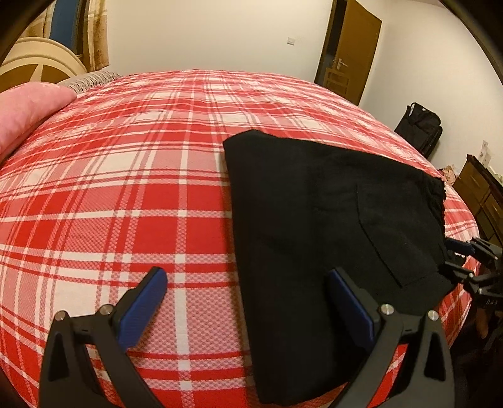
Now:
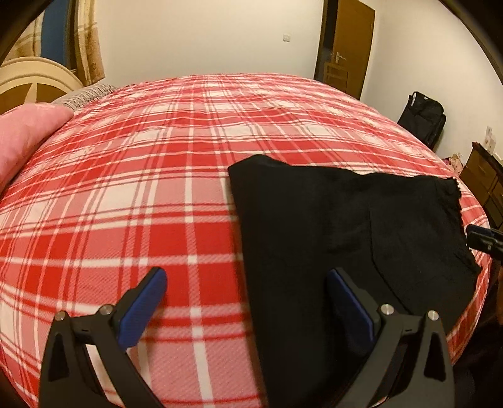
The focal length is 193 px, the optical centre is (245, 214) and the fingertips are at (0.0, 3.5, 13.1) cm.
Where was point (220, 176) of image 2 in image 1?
[215, 151]
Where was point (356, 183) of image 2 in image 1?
[346, 160]
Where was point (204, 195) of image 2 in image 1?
[198, 164]
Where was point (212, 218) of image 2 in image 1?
[204, 182]
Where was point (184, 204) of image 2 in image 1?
[179, 170]
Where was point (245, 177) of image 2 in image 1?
[238, 146]
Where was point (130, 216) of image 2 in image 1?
[128, 177]
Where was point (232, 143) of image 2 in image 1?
[228, 127]
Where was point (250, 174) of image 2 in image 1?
[243, 142]
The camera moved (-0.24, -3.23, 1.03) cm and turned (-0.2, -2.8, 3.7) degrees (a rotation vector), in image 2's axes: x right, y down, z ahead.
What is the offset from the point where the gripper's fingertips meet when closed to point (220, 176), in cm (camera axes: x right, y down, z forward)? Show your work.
Same point in image 1: (215, 151)
Lens distortion: too large to triangulate
Depth ~ 21.2 cm
Right of the camera = (x - centre x) * depth / focal length = (220 - 245) * 21.2 / 193 = -2.7 cm
Down from the camera = (y - centre y) * depth / focal length = (176 - 214) * 21.2 / 193 = -4.2 cm
From the fingertips = (right, down, depth) - fingertips = (-2.7, -4.2, 21.2) - (0.0, 3.5, 13.1) = (-2.7, -7.7, 8.1) cm
Is that point where the fingertips would close? no
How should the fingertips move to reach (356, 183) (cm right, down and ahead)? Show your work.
Same point in image 1: (346, 160)
Lens distortion: too large to triangulate
Depth ~ 16.5 cm
Right of the camera ~ 10.9 cm
Down from the camera ~ -3.0 cm
From the fingertips = (right, down, depth) - fingertips = (10.9, -3.0, 16.5) - (0.0, 3.5, 13.1) = (10.9, -6.5, 3.4) cm
Is that point where the fingertips would close? no
